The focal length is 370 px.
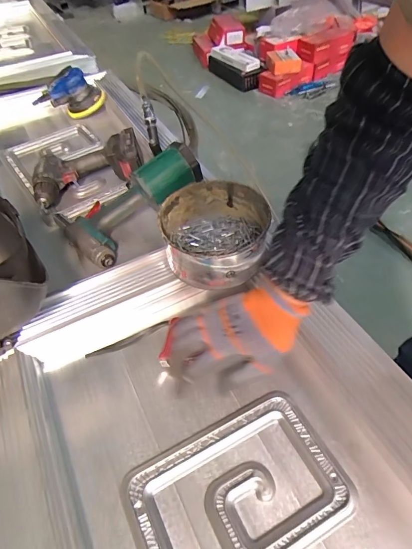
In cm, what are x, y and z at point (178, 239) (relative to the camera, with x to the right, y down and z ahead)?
(-4.4, -5.7, 60.8)

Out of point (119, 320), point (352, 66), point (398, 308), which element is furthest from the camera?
point (398, 308)

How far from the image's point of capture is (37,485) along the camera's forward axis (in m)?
0.399

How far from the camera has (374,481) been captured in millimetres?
413

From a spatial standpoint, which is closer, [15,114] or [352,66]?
[352,66]

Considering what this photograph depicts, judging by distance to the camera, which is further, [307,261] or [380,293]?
[380,293]

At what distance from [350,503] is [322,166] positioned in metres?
0.355

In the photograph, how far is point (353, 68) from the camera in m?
0.331

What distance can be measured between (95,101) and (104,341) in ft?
2.317

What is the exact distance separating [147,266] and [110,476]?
0.308 meters

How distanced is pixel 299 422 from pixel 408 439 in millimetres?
122

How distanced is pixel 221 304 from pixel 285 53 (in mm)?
2252

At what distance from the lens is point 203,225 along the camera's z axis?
630 millimetres

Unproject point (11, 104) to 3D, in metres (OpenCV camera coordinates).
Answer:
(-0.544, -0.477, 1.043)

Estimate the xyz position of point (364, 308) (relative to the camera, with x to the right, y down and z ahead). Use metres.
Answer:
(0.569, 0.123, 1.339)

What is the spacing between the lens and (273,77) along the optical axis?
2.187 m

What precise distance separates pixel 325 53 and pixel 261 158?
862 mm

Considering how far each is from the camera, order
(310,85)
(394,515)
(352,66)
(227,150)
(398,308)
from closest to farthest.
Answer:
(352,66) → (394,515) → (398,308) → (227,150) → (310,85)

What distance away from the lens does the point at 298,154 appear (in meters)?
2.039

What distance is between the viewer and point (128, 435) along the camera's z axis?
464 millimetres

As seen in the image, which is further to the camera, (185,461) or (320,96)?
(320,96)

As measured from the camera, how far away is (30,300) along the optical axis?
1.445 ft

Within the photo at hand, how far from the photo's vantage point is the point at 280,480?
0.417 meters
